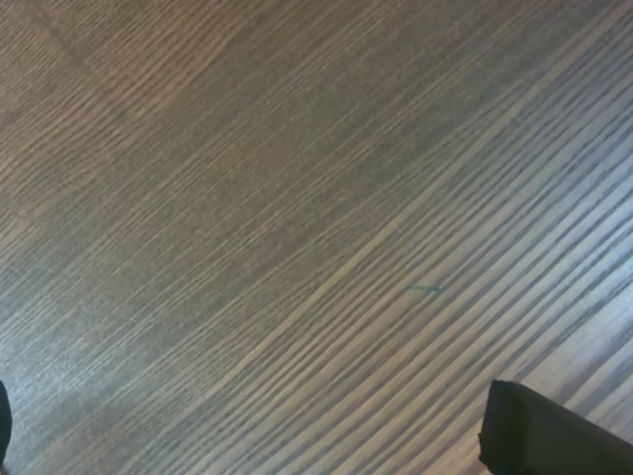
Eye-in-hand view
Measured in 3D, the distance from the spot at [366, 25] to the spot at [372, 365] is 7 in.
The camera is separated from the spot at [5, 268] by 9 in.
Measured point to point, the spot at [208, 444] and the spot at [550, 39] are 11 in apart.
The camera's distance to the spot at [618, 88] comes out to 10 in.
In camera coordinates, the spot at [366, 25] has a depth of 10 in.
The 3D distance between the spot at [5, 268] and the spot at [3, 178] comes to 2 in.
